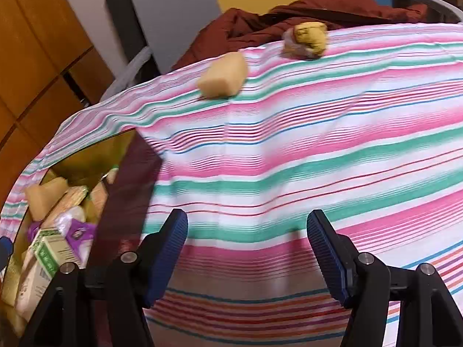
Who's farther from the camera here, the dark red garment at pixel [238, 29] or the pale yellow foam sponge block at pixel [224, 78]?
The dark red garment, I'd say.

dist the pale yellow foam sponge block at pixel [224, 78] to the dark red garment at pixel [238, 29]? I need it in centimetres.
34.3 cm or so.

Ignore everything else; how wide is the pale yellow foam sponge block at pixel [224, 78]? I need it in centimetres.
About 7.3 cm across.

